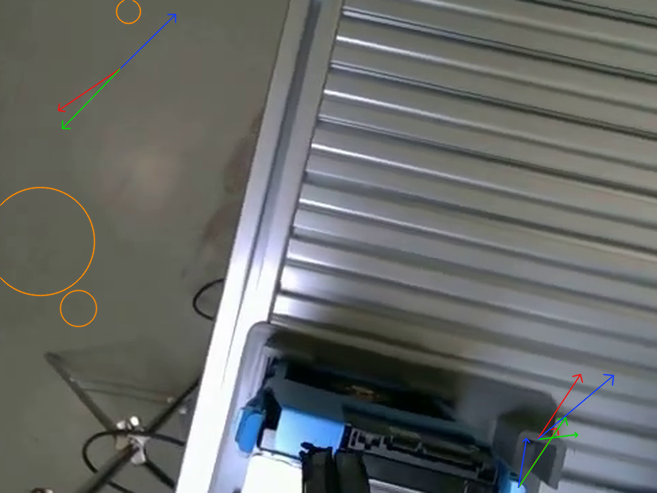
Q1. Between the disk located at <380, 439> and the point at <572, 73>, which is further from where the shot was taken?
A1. the point at <572, 73>

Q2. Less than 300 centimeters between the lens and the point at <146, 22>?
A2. yes

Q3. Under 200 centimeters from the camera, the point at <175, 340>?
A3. yes

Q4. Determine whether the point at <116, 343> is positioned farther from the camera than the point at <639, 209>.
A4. yes

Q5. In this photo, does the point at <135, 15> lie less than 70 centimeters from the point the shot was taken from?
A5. no

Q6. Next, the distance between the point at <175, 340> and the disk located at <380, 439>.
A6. 104.3 centimeters

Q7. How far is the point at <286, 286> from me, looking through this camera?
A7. 37.5 centimeters

